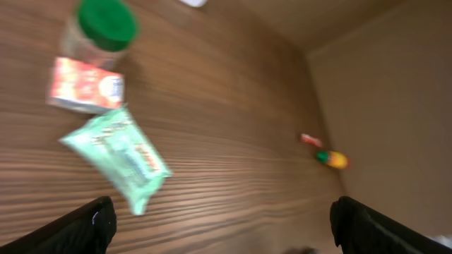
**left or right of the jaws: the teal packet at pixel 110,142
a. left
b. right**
a. left

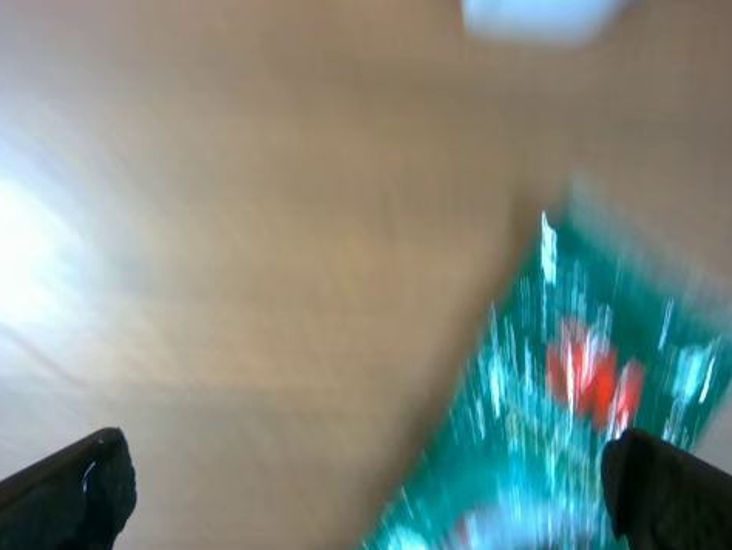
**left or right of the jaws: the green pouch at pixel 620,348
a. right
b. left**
a. right

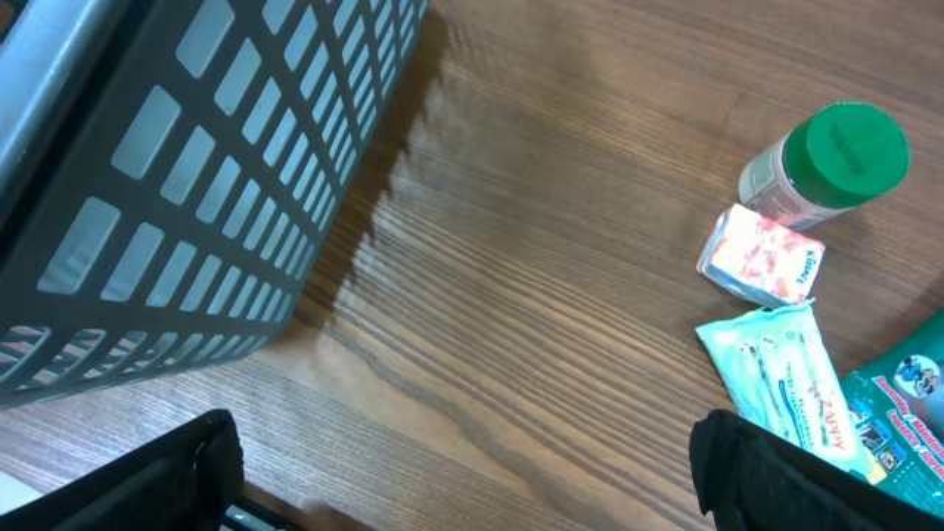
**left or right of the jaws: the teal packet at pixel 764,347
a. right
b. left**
a. right

